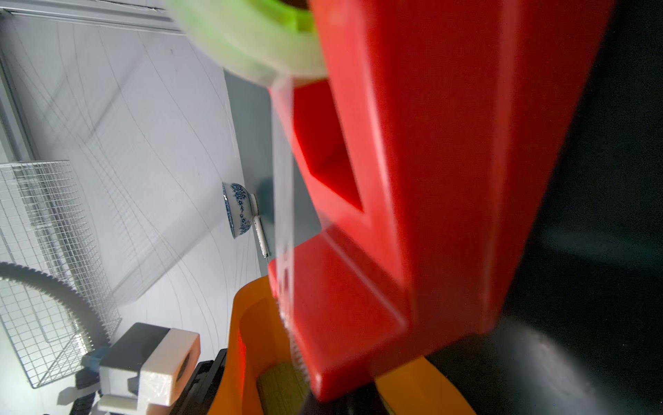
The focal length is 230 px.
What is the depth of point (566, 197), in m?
0.062
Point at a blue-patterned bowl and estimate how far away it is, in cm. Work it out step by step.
Location: (240, 201)
Edge pixels: (236, 183), (246, 231)
Size in pixels = √((246 − 236)² + (231 − 183)²) = 49 px
True size ≈ 10.0 cm
Depth = focal length × true size ÷ size in pixels = 230 × 10.0 ÷ 49 = 46.9 cm
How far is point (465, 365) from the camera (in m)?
0.085
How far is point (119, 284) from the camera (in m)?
0.563
